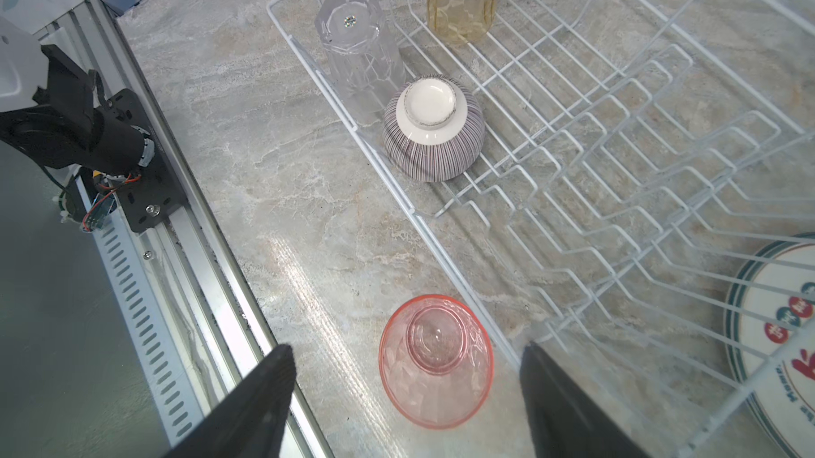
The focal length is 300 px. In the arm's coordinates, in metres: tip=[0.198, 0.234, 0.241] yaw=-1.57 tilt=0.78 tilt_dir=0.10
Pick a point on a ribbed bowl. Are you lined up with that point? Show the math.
Ribbed bowl: at (437, 162)
Where the gripper would land if it went straight down: (425, 314)
Error right in the image ≈ 0.016 m
Error up in the image ≈ 0.133 m
Image right, in the arm's axes = (cos(yaw), sin(yaw)) = (cos(-1.57), sin(-1.57)) = (0.001, -1.000)
Image up, in the arm's axes = (-sin(yaw), cos(yaw)) = (1.000, 0.001)
Move = error right · image right + error up · image up = 0.016 · (0.001, -1.000) + 0.133 · (1.000, 0.001) = (0.133, -0.016) m
Goal = tip + move = (0.198, 0.234) + (0.133, -0.016) = (0.331, 0.218) m
Distance to move = √(0.133² + (-0.016)²) = 0.134 m
Lined up (within 0.02 m)? 0.134 ≥ 0.02, so no
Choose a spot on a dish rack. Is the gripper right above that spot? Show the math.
Dish rack: at (667, 95)
Where the gripper would land if it went straight down: (425, 314)
Error right in the image ≈ 0.282 m
Error up in the image ≈ 0.220 m
Image right, in the arm's axes = (cos(yaw), sin(yaw)) = (cos(-1.57), sin(-1.57)) = (0.001, -1.000)
Image up, in the arm's axes = (-sin(yaw), cos(yaw)) = (1.000, 0.001)
Move = error right · image right + error up · image up = 0.282 · (0.001, -1.000) + 0.220 · (1.000, 0.001) = (0.220, -0.282) m
Goal = tip + move = (0.198, 0.234) + (0.220, -0.282) = (0.418, -0.048) m
Distance to move = √(0.220² + (-0.282)²) = 0.358 m
Lined up (within 0.02 m)? 0.358 ≥ 0.02, so no
